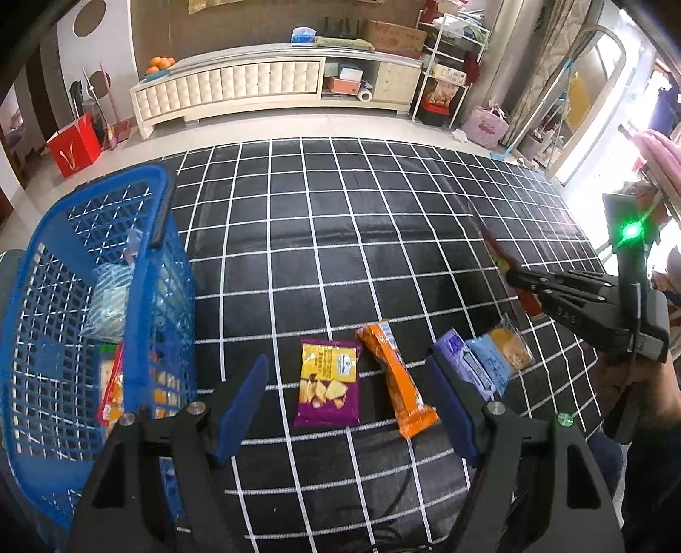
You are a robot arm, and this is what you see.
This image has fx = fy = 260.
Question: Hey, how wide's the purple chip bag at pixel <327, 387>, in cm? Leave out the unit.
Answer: 5.0

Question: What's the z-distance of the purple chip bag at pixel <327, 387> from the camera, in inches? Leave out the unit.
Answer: 8.1

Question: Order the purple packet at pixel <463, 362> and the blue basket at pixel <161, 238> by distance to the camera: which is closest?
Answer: blue basket

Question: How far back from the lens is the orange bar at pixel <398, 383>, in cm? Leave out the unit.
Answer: 19.3

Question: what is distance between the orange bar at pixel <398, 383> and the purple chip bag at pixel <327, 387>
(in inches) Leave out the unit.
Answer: 2.3

